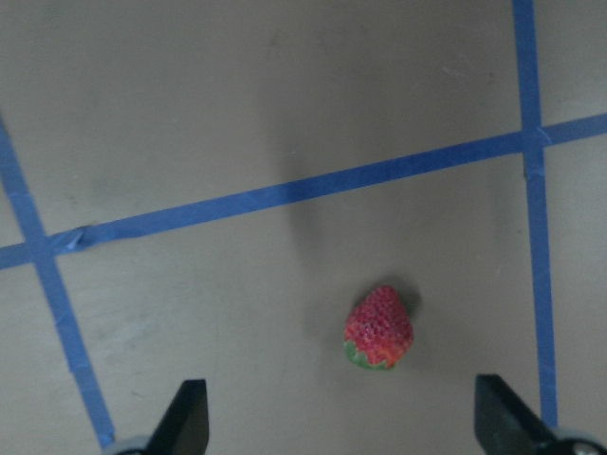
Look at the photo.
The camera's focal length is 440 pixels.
Query: The red strawberry seen at (377, 334): how far in front of the fingers, along the direction the hand points?
A. 0.7 inches
B. 1.5 inches
C. 3.0 inches
Result: B.
Query: Sideways and up-down adjustment to point the claw at the red strawberry seen at (377, 334)?
A. right by 0.8 inches, up by 0.3 inches
B. left by 0.8 inches, up by 0.3 inches
Result: A.
